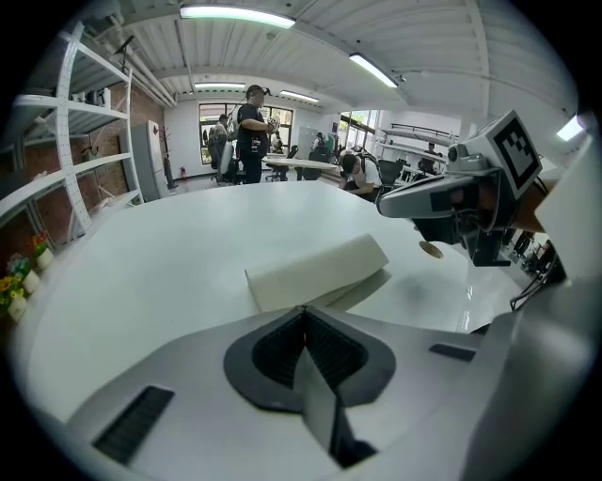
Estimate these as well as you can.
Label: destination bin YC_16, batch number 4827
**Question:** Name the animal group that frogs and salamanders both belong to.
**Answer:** Frogs and salamanders are both amphibians.

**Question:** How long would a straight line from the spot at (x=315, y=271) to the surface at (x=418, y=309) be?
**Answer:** Approximately 0.130 m.

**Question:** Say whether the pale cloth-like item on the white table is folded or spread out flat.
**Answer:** Folded

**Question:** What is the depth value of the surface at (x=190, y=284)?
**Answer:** Approximately 0.132 m.

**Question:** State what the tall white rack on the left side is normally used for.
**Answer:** Storing things on shelves

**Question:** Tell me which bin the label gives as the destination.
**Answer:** The label gives bin YC_16 as the destination.

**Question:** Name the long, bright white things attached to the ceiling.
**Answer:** Ceiling lights

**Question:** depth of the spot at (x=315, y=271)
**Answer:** Approximately 0.145 m.

